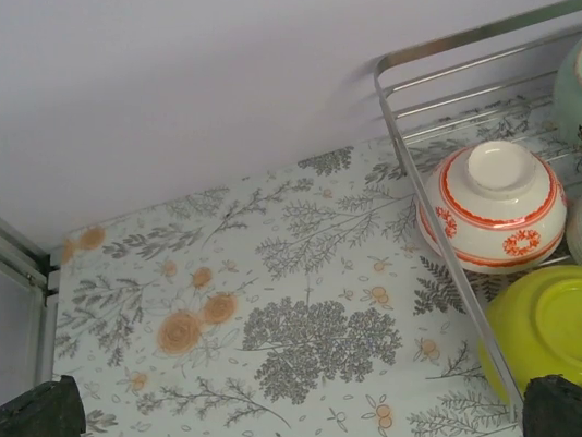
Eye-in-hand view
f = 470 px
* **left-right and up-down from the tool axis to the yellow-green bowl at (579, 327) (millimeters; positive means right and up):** [168, -97]
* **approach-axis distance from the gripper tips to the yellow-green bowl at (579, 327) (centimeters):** 16.0
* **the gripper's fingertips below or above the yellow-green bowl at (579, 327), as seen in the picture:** below
